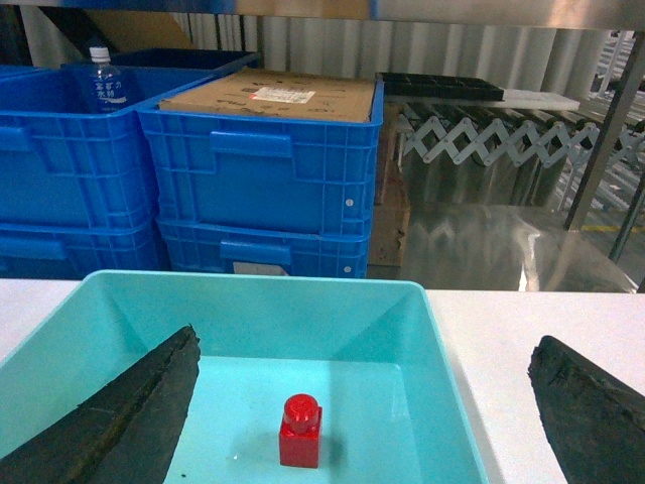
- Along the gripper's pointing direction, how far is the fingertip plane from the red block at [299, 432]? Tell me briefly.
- Roughly 119 mm ahead of the tips.
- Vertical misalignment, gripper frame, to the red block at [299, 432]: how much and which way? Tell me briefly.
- 201 mm down.
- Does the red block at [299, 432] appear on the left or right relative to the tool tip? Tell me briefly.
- left
